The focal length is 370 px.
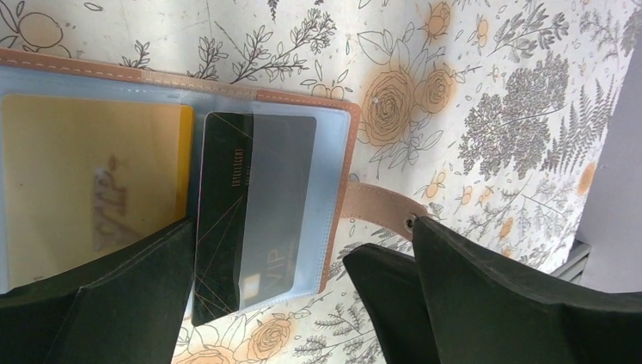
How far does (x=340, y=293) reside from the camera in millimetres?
227

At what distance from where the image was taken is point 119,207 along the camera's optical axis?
124mm

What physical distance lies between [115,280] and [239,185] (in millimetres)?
61

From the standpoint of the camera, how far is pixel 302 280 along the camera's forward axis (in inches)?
7.49

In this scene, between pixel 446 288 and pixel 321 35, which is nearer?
pixel 446 288

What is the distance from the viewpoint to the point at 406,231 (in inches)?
7.47

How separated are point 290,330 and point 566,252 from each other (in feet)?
1.429

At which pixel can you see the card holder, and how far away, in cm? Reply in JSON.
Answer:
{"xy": [345, 173], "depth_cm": 18.8}

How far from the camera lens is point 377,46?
184mm

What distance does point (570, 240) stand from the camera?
47.9 centimetres

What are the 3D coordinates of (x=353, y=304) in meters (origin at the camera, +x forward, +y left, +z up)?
(0.239, -0.021, -0.079)

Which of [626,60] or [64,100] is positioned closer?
[64,100]

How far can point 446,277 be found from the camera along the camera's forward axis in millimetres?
116

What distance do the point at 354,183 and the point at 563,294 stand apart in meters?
0.130

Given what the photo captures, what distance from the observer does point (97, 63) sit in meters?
0.116

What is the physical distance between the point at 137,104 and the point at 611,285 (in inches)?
25.96

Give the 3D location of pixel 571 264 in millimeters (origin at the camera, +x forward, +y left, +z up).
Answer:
(519, -349, -115)

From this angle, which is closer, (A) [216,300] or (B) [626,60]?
(A) [216,300]
